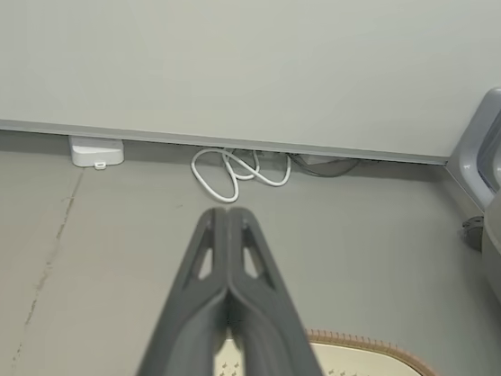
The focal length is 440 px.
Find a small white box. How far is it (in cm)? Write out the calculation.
Pixel: (98, 152)
Edges: (71, 151), (123, 155)
Size in the image = √((123 - 71)² + (155 - 151)²) = 52 px
Actual size ≈ 9.2 cm
Depth = focal length · actual size / size in the image = 440 · 9.2 / 52 = 77.8 cm
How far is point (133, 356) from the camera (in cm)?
54.5
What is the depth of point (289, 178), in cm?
87.2
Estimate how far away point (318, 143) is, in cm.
83.4
